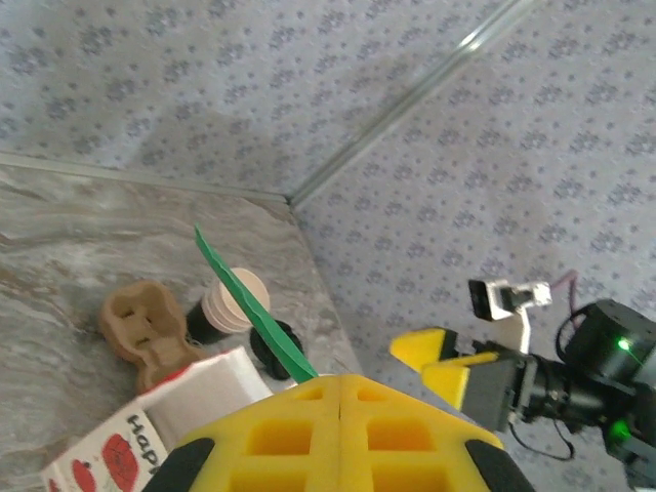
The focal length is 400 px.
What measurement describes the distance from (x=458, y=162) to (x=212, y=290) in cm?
58.3

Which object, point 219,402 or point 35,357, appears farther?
point 35,357

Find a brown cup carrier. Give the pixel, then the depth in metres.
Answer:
(144, 328), 0.585 metres

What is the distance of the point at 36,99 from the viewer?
560mm

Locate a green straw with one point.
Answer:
(238,292)

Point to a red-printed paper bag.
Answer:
(154, 425)

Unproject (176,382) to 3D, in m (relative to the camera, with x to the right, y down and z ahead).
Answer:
(-0.129, 0.112, 0.330)

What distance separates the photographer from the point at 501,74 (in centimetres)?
81.2

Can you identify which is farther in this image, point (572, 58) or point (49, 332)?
point (572, 58)

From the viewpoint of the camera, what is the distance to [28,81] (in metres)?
0.534

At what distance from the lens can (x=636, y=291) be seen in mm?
675

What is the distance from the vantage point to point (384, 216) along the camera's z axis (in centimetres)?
97.6

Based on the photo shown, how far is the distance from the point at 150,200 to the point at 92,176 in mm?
101

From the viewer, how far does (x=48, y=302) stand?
53.1 centimetres

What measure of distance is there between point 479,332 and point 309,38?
25.77 inches

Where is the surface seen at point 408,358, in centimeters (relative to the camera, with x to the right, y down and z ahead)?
(8.1, 12.0, 43.1)

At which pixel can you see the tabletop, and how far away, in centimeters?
(62, 226), 60.0 centimeters

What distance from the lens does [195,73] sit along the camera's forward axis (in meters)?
0.636

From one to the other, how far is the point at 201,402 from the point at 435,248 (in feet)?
2.051

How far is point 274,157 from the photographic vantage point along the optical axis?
0.934 m

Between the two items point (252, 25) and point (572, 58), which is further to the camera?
point (572, 58)
